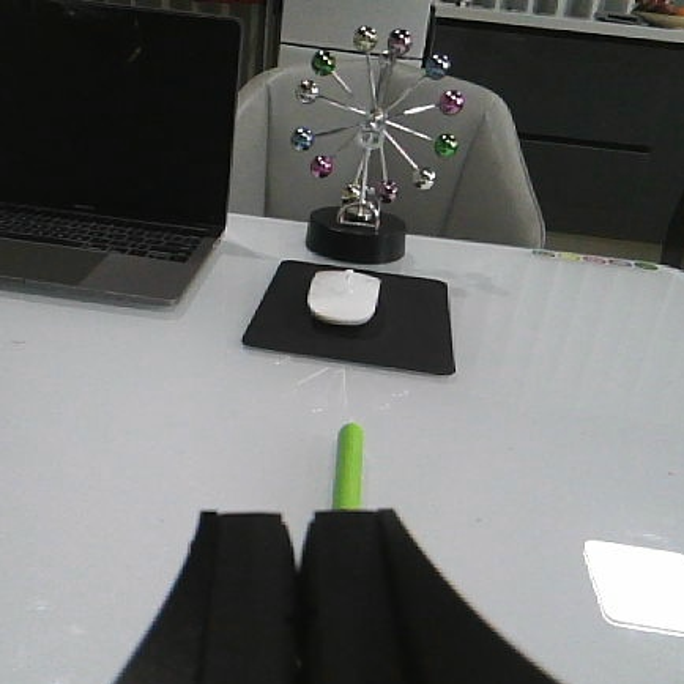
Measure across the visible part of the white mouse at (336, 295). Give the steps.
Actual span ≈ 5.6 cm
Edge pixels: (310, 292), (377, 302)
Span in pixels = √((377 − 310)² + (302 − 292)²) = 68 px
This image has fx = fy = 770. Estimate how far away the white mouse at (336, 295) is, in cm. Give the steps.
Distance = focal length × actual span / span in pixels = 770 × 5.6 / 68 = 63.4 cm
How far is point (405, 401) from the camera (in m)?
0.537
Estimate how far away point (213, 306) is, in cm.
65.2
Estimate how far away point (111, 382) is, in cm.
52.1
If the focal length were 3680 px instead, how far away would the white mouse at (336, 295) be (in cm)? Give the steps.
Distance = focal length × actual span / span in pixels = 3680 × 5.6 / 68 = 303.1 cm
